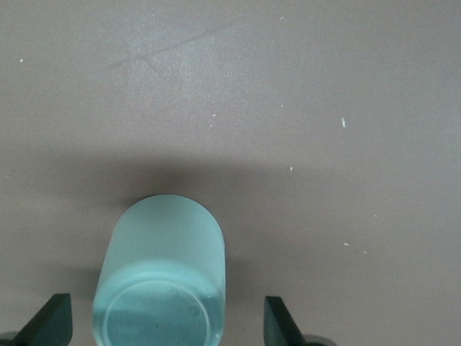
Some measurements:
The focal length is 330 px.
### my fingertips and the sage green cup at pixel (x=161, y=294): how far apart?
Around 39 millimetres.

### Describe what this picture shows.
A pale teal, cup-like object lies on a plain grey-brown surface between two dark gripper fingers at the bottom of the view.

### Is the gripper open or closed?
It is open

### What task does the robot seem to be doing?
Picking up a cup

